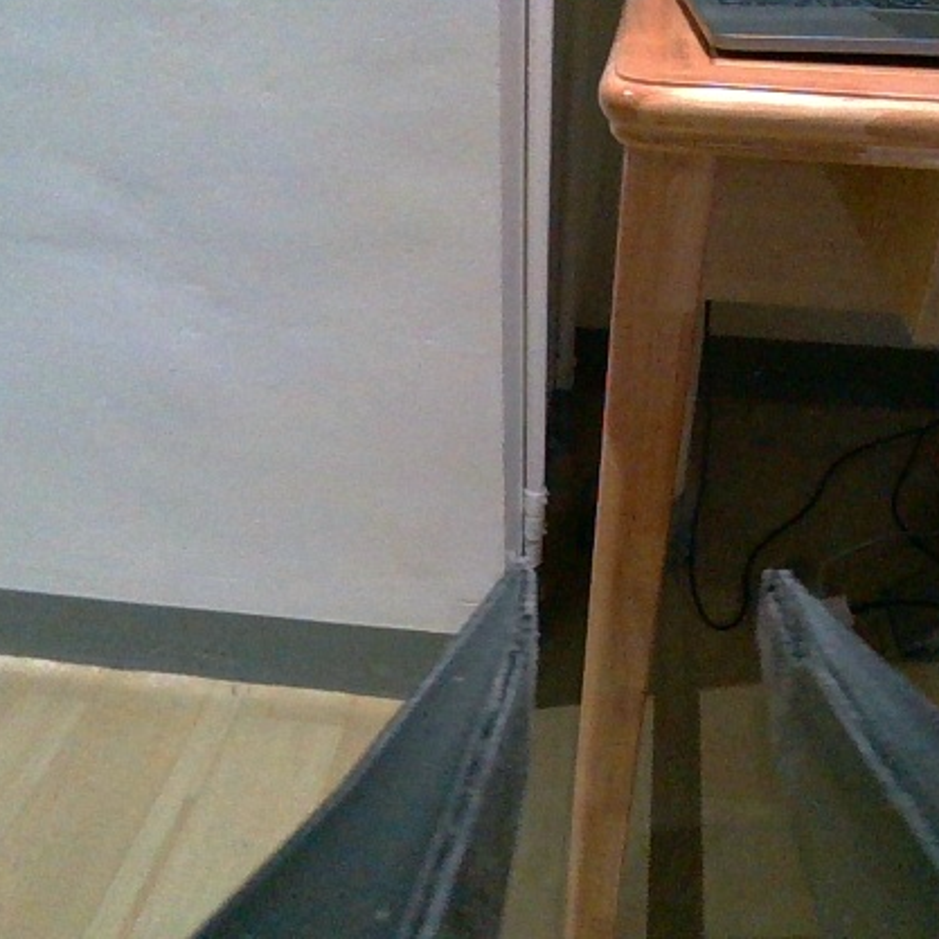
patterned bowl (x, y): not in this picture
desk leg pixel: (633, 537)
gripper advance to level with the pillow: no pillow visible
